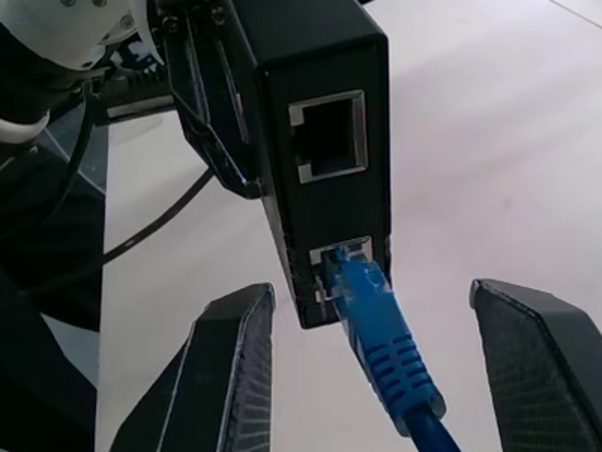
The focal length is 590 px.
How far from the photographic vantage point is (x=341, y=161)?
0.103 meters

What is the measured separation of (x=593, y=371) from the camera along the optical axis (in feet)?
0.213

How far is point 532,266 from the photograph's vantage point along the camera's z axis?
0.292m

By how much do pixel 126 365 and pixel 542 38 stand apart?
0.386 m

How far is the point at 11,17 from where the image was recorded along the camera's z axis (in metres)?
0.222

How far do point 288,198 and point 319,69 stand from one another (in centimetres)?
2.3

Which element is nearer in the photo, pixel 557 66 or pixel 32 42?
pixel 32 42

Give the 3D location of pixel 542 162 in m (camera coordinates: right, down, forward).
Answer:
(0.145, -0.038, 0.352)

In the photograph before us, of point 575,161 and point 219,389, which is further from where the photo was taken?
point 575,161

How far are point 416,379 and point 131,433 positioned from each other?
39mm

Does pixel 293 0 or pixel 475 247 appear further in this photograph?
pixel 475 247

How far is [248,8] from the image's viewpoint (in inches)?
4.30

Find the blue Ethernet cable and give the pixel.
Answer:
(391, 349)

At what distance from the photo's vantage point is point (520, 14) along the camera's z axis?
503mm

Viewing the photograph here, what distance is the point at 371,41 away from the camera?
92mm

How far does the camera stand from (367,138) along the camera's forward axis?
0.101 meters

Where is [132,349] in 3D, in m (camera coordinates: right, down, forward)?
(-0.095, 0.070, 0.334)

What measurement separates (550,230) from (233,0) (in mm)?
245
